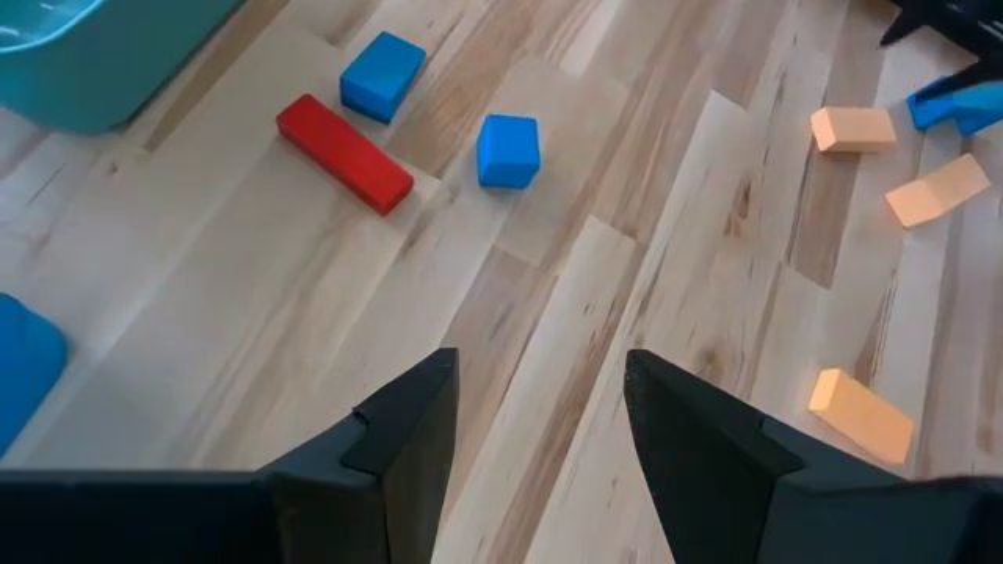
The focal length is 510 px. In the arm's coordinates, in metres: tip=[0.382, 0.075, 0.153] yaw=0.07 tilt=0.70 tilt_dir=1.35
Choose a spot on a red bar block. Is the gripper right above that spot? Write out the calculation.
Red bar block: pixel (315, 127)
Spot straight below the gripper: (452, 419)
Gap right in the image ≈ -0.081 m
Gap up in the image ≈ 0.148 m
Image right, in the arm's axes = (cos(yaw), sin(yaw)) = (cos(0.07), sin(0.07)) = (0.998, 0.070)
Image up, in the arm's axes = (-sin(yaw), cos(yaw)) = (-0.070, 0.998)
Move = gap right × image right + gap up × image up = -0.081 × (0.998, 0.070) + 0.148 × (-0.070, 0.998) = (-0.091, 0.142) m
Target = tip + move = (0.382, 0.075) + (-0.091, 0.142) = (0.291, 0.217) m
Length of the move = √((-0.091)² + 0.142²) = 0.169 m
Lined up (within 0.02 m)? 0.169 ≥ 0.02, so no
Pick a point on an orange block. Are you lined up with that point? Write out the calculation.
Orange block: pixel (848, 406)
Spot straight below the gripper: (452, 419)
Gap right in the image ≈ 0.241 m
Gap up in the image ≈ 0.010 m
Image right, in the arm's axes = (cos(yaw), sin(yaw)) = (cos(0.07), sin(0.07)) = (0.998, 0.070)
Image up, in the arm's axes = (-sin(yaw), cos(yaw)) = (-0.070, 0.998)
Move = gap right × image right + gap up × image up = 0.241 × (0.998, 0.070) + 0.010 × (-0.070, 0.998) = (0.240, 0.027) m
Target = tip + move = (0.382, 0.075) + (0.240, 0.027) = (0.622, 0.102) m
Length of the move = √(0.240² + 0.027²) = 0.242 m
Lined up (within 0.02 m)? 0.242 ≥ 0.02, so no
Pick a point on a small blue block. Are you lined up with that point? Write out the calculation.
Small blue block: pixel (378, 77)
Spot straight below the gripper: (452, 419)
Gap right in the image ≈ -0.051 m
Gap up in the image ≈ 0.182 m
Image right, in the arm's axes = (cos(yaw), sin(yaw)) = (cos(0.07), sin(0.07)) = (0.998, 0.070)
Image up, in the arm's axes = (-sin(yaw), cos(yaw)) = (-0.070, 0.998)
Move = gap right × image right + gap up × image up = -0.051 × (0.998, 0.070) + 0.182 × (-0.070, 0.998) = (-0.064, 0.178) m
Target = tip + move = (0.382, 0.075) + (-0.064, 0.178) = (0.318, 0.253) m
Length of the move = √((-0.064)² + 0.178²) = 0.189 m
Lined up (within 0.02 m)? 0.189 ≥ 0.02, so no
